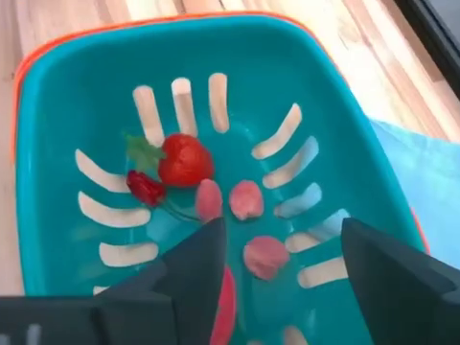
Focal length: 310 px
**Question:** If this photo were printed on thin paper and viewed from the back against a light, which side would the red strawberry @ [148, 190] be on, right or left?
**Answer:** Right.

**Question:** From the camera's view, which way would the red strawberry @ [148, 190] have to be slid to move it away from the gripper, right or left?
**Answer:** Left.

